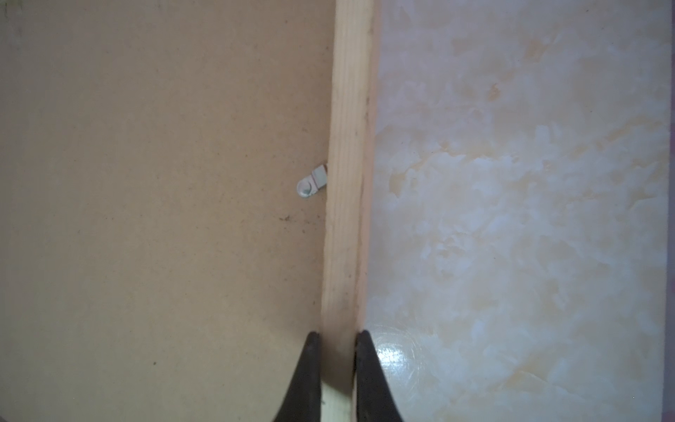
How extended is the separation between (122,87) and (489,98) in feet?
0.912

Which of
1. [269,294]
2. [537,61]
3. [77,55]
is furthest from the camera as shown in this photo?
[537,61]

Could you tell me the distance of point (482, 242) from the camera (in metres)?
0.218

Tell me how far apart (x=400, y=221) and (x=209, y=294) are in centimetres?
16.1

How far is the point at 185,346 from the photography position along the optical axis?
133 millimetres

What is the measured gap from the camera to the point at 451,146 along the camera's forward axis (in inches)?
8.48

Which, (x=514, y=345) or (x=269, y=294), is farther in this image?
(x=514, y=345)

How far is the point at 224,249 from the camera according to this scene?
12.5 cm

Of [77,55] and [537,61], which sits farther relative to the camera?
[537,61]

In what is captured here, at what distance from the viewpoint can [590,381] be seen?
0.220 metres

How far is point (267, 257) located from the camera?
11.9 centimetres

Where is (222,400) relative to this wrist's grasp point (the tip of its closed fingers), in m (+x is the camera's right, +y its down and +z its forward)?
(-0.060, 0.045, 0.033)

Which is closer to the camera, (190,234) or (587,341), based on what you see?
(190,234)

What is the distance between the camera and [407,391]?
0.226 m

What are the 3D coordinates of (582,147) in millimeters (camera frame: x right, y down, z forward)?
(222, -54, 212)

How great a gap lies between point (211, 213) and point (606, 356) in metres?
0.354

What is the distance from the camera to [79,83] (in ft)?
0.496

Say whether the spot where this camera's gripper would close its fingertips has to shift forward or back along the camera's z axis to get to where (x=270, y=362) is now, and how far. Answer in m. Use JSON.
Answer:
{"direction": "forward", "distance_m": 0.026}

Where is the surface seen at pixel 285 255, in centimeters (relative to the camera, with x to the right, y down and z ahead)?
(-2.5, 2.0, 11.7)

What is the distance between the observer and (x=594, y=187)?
213 millimetres

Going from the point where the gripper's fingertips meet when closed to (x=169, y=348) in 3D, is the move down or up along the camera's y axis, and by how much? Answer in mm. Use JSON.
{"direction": "down", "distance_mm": 24}

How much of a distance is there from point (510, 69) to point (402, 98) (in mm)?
98

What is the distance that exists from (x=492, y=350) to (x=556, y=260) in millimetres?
97

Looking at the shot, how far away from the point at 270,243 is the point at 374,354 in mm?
67

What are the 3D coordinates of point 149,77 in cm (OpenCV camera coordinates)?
(-10.8, -7.3, 13.7)

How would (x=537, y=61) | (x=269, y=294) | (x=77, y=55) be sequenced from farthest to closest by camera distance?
(x=537, y=61), (x=77, y=55), (x=269, y=294)

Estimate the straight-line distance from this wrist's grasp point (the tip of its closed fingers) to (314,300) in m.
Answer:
0.024
